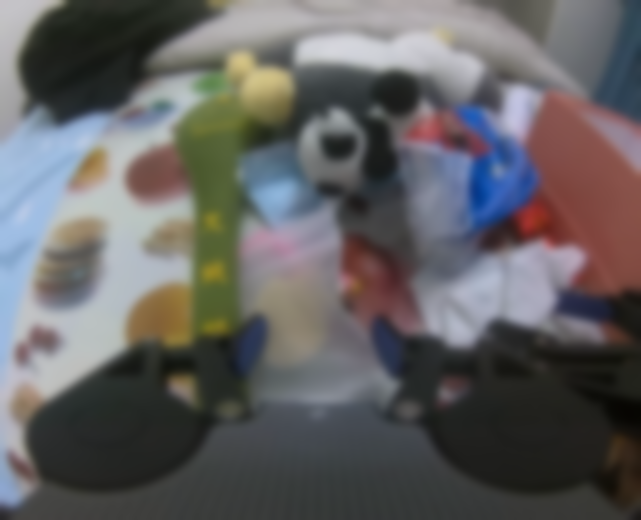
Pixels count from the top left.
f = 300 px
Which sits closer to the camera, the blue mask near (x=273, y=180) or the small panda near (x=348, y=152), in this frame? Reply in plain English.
The small panda is the nearer one.
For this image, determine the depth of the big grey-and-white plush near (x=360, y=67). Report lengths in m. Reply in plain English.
0.212 metres from the camera.
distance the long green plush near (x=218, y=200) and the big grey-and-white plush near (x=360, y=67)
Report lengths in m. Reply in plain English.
My estimate is 0.156 metres.
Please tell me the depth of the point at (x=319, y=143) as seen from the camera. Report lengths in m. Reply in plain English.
Close to 0.180 metres.
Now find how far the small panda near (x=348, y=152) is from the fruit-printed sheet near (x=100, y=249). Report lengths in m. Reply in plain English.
Close to 0.226 metres.
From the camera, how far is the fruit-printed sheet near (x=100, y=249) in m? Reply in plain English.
About 0.216 metres from the camera.
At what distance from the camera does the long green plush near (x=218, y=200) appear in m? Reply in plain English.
0.205 metres.
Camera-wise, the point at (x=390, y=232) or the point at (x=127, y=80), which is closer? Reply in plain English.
Closer: the point at (x=390, y=232)
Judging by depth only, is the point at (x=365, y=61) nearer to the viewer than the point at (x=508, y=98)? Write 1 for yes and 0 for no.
1
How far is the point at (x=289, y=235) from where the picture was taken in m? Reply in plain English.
Approximately 0.186 metres.
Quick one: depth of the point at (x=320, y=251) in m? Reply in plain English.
I'd estimate 0.171 metres.
